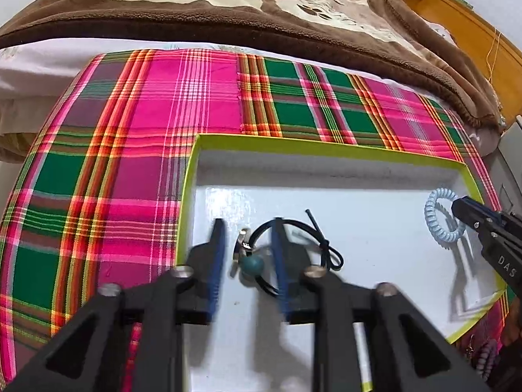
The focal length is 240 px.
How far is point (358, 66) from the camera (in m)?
0.392
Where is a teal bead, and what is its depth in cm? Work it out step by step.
Pixel: (251, 266)
Opposite edges: (239, 266), (264, 266)
Span in the image = 264 - 239 = 25 px
Actual span ≈ 1.3 cm
Depth = focal length · actual span / span in the image = 240 · 1.3 / 25 = 12.5 cm
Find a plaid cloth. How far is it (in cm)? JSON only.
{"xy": [93, 209], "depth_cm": 13.1}
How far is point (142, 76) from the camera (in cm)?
21.4
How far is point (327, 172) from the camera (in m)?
0.171
